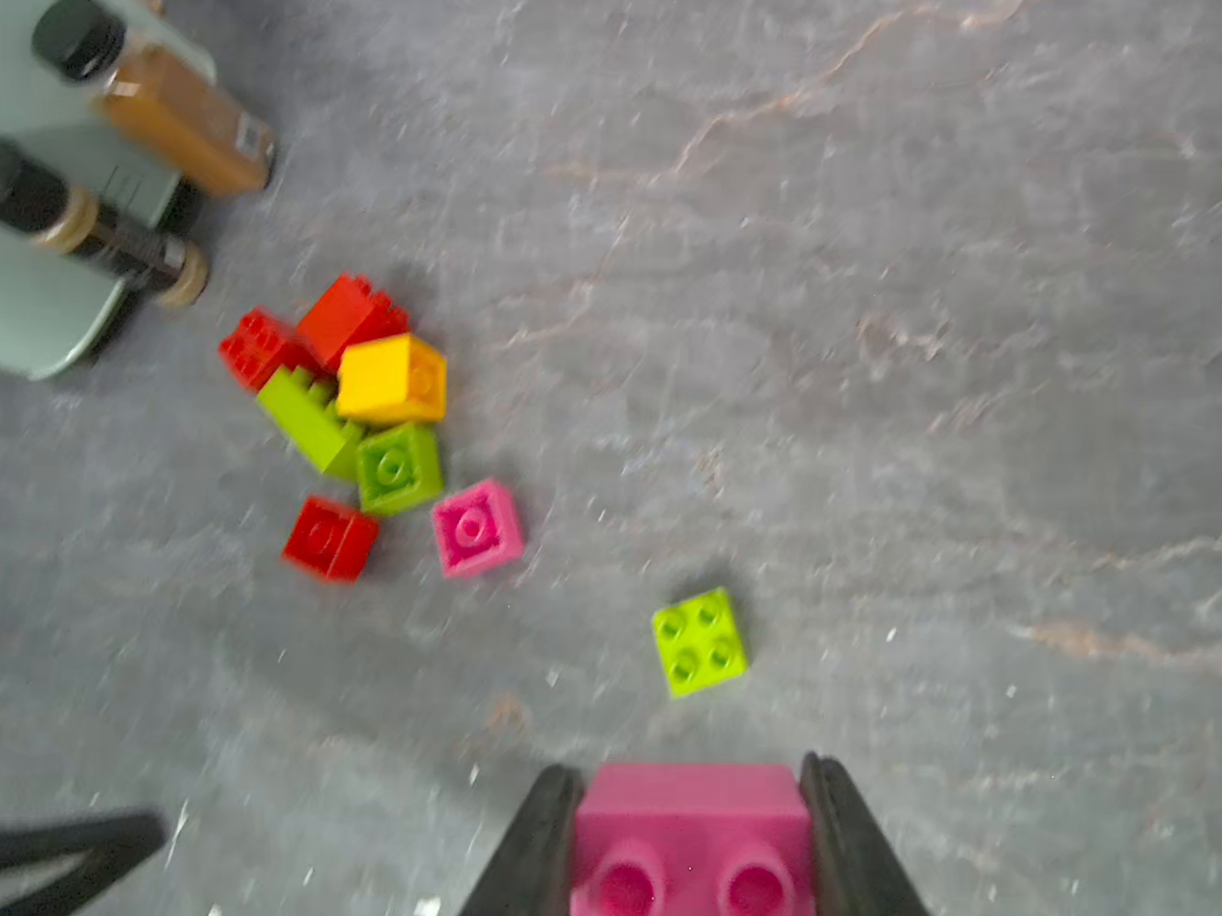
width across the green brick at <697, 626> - 33 mm.
